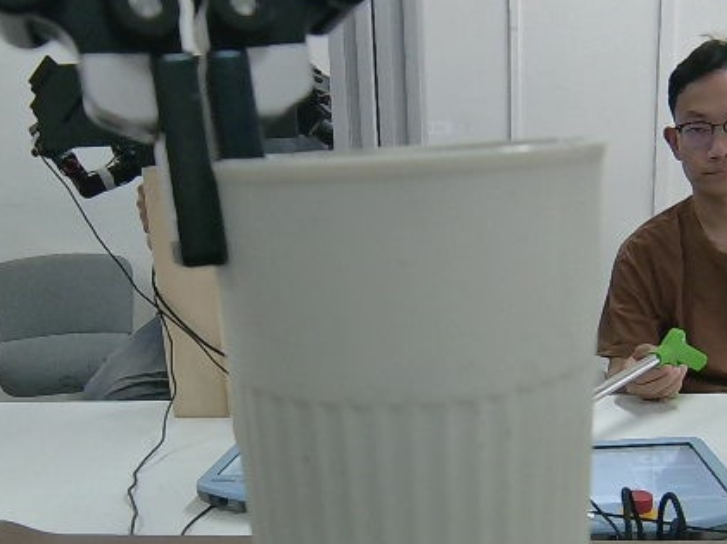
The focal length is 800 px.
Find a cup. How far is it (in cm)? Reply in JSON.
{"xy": [410, 287], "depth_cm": 17.5}
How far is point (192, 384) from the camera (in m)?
1.268
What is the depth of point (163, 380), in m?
1.468
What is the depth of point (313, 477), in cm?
19.8
